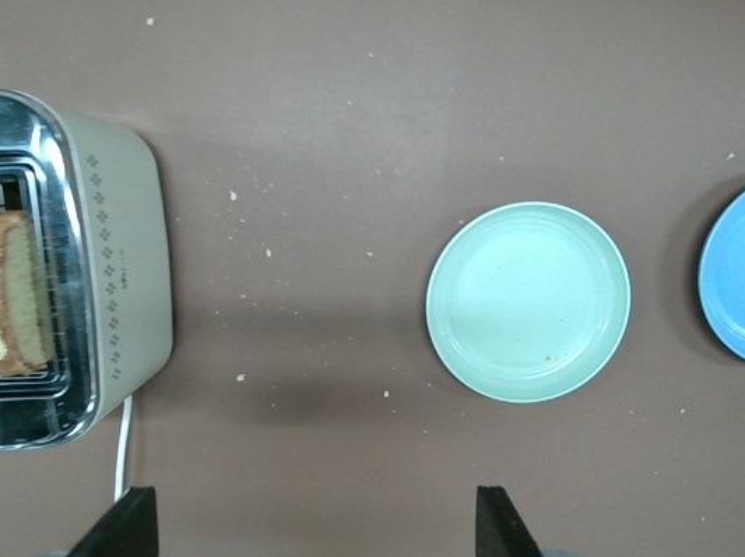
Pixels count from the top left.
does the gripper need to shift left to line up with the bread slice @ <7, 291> Yep
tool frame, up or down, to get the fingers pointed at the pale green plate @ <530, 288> Up
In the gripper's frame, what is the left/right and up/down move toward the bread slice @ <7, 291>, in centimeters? Left: 19.7 cm; up: 5.0 cm
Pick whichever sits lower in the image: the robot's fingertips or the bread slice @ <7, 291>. The robot's fingertips
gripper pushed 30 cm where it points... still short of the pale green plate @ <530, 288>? Yep
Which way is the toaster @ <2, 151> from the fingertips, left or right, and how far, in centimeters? Left: 21.5 cm
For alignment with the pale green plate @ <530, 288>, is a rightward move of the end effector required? Yep
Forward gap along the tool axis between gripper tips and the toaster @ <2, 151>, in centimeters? 19.3 cm
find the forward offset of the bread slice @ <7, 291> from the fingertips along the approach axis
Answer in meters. 0.163 m
